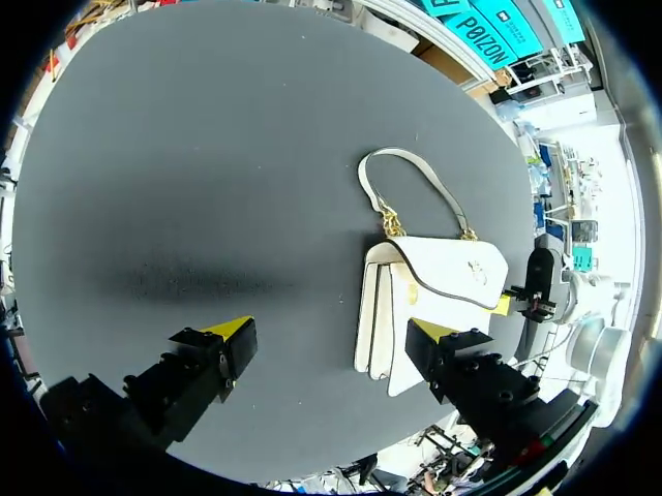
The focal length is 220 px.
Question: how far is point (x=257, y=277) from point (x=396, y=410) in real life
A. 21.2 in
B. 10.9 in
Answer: B

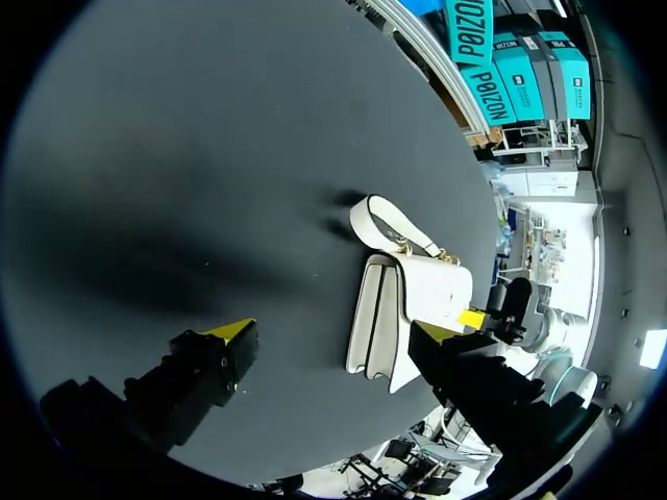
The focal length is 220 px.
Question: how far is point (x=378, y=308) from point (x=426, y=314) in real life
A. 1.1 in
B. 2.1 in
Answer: B

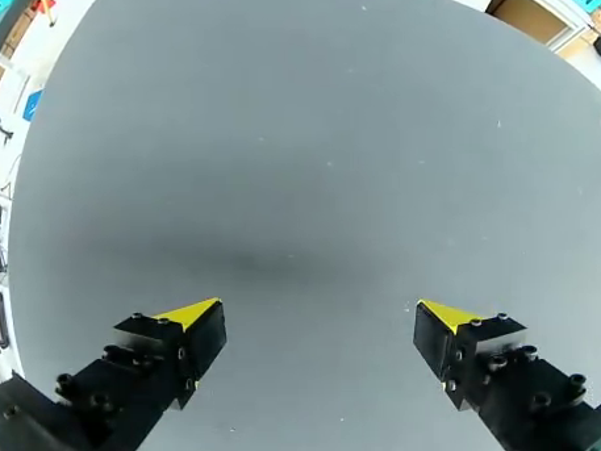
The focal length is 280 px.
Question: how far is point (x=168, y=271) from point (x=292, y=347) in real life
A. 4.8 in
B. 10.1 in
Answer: A

